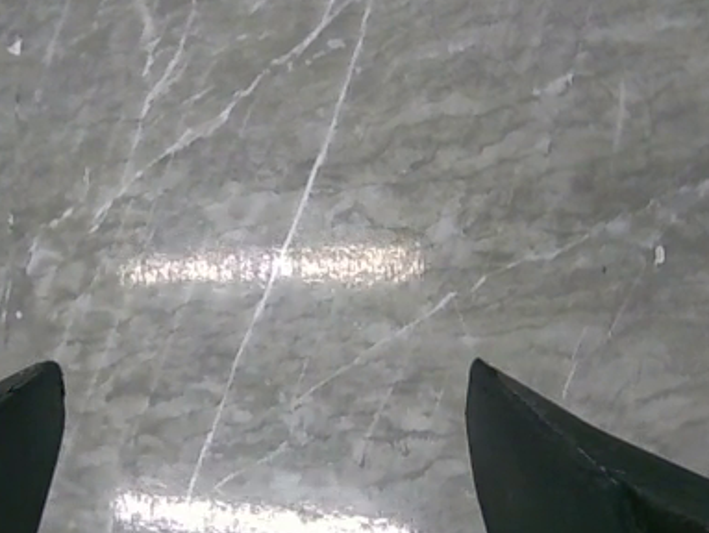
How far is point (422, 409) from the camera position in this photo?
1.066 feet

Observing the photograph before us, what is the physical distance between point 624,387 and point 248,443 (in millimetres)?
170

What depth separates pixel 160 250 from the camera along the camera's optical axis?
0.374 meters

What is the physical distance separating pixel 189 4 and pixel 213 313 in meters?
0.165

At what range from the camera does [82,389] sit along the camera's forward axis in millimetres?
380

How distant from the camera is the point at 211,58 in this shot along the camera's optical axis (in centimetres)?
37.6

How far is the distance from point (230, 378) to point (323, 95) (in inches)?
5.72

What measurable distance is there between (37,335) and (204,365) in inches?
4.25

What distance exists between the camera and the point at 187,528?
35.4cm

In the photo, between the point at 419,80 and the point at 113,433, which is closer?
the point at 419,80

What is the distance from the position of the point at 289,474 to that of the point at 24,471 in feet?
0.750

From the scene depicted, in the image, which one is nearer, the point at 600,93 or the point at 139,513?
the point at 600,93

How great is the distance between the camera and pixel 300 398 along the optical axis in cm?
34.2

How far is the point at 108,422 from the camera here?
37.3 cm

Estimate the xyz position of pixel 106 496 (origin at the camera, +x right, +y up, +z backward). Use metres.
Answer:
(-0.131, -0.122, -0.369)

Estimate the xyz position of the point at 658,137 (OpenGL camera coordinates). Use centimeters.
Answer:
(12.2, 5.2, -30.8)

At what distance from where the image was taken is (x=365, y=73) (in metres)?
0.349

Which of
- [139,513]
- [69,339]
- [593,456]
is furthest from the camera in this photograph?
[69,339]

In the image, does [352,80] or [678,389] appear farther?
[352,80]

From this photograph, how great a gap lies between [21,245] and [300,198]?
17.3 centimetres

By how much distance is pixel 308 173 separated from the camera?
0.353m

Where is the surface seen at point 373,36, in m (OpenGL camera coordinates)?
(0.008, 0.109, -0.350)

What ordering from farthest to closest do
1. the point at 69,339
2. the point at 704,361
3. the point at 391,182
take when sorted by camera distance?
the point at 69,339
the point at 391,182
the point at 704,361
